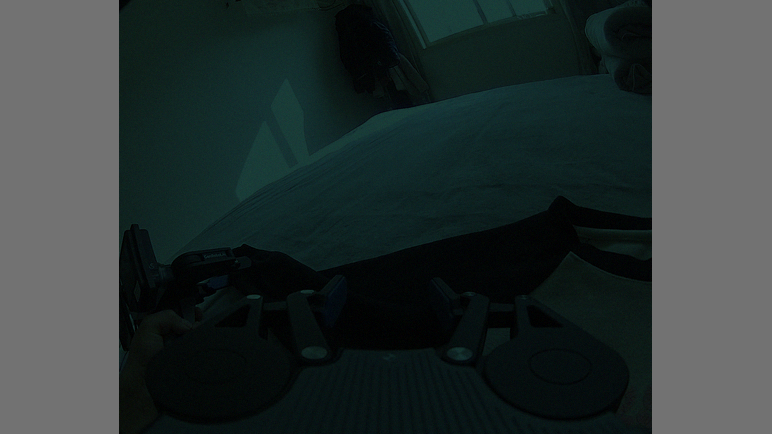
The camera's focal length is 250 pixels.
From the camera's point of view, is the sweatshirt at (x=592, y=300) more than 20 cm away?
No
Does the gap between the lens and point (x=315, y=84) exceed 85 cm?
Yes
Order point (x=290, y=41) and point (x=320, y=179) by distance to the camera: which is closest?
Point (x=320, y=179)
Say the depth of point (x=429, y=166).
40.5 cm
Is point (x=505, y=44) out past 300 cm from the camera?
No
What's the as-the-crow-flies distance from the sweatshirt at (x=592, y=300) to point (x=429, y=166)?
33.8 cm
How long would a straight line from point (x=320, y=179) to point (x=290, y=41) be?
192.0 cm
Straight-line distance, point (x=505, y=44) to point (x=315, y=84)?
173.6 cm
